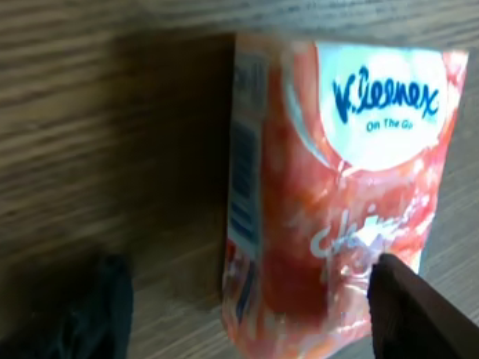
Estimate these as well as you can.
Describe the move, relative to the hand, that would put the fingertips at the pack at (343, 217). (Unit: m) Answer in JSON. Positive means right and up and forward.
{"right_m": 0.019, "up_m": 0.014, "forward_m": 0.003}
